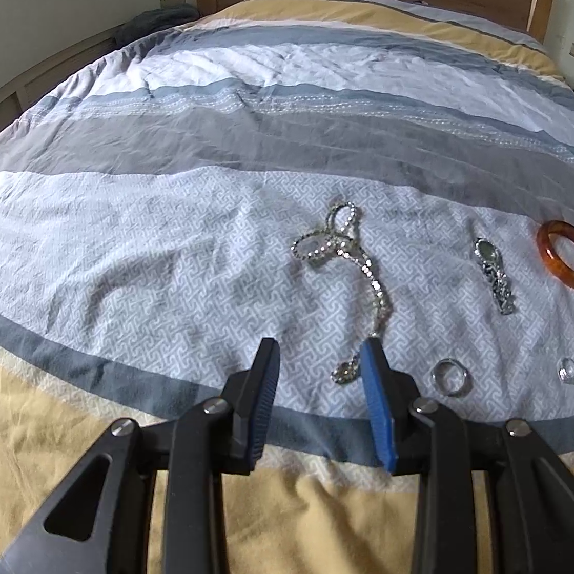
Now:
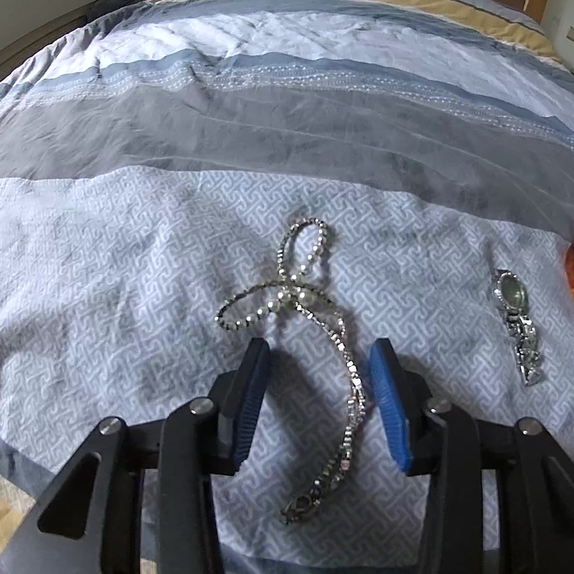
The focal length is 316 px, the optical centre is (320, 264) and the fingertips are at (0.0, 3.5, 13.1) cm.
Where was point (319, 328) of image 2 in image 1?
[354, 263]
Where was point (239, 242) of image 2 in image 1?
[298, 214]
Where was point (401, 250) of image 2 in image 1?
[407, 223]
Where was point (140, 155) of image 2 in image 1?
[212, 159]
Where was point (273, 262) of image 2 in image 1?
[322, 227]
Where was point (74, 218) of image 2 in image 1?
[166, 199]
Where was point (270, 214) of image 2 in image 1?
[317, 200]
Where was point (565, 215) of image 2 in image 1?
[538, 204]
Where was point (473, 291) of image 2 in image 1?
[459, 251]
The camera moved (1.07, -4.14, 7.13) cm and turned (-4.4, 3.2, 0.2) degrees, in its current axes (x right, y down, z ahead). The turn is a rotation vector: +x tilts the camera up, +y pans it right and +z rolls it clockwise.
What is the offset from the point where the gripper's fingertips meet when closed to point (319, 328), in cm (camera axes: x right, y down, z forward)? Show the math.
In image 1: (354, 263)
Lens distortion: small
Without the rotation = (354, 263) rotated by (4.4, -3.2, -0.2) degrees = (336, 239)
Disparity in y = 239 - 328 = -89 px
Pixels from centre = 239 - 264 = -25 px
Depth = (focal length * move down - pixels from centre * move ahead) / disparity = (316 * (-4.14) - (-25) * 7.13) / (-89) = (-1308.24 - (-178.25)) / (-89) = -1129.99 / (-89) = 12.7 cm
Right of the camera = (x - centre x) * depth / focal length = (319 - 320) * 12.7 / 316 = 0.0 cm
Down from the camera = (y - centre y) * depth / focal length = (328 - 264) * 12.7 / 316 = 2.6 cm
From the fingertips = (right, down, depth) - fingertips = (0.0, 2.6, 12.7) - (0.0, 3.5, 13.1) = (0.0, -0.9, -0.4) cm
Would the fingertips close on that exact spot? yes
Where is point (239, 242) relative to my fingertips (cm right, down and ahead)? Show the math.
In image 1: (298, 214)
Lens distortion: small
Without the rotation = (298, 214) rotated by (4.4, -3.2, -0.2) degrees = (279, 189)
Disparity in y = 189 - 242 = -53 px
Pixels from centre = 189 - 264 = -75 px
Depth = (focal length * move down - pixels from centre * move ahead) / disparity = (316 * (-4.14) - (-75) * 7.13) / (-53) = (-1308.24 - (-534.75)) / (-53) = -773.49 / (-53) = 14.6 cm
Right of the camera ≈ -3.9 cm
Down from the camera ≈ -1.0 cm
From the fingertips = (right, down, depth) - fingertips = (-3.9, -1.0, 14.6) - (0.0, 3.5, 13.1) = (-3.9, -4.5, 1.5) cm
Would the fingertips close on that exact spot? no
